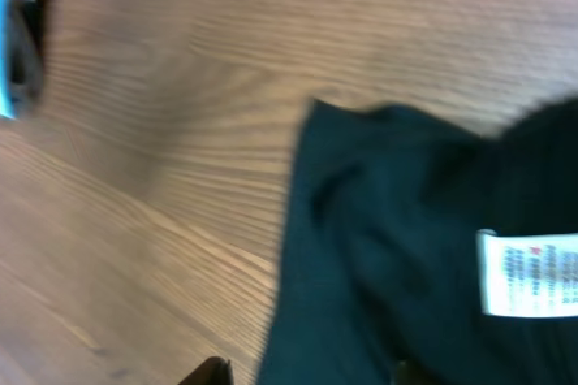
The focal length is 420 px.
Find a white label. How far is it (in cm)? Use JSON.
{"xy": [555, 269], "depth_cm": 18.1}
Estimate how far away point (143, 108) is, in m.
0.342
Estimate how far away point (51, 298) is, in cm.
46.1
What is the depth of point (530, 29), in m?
0.188
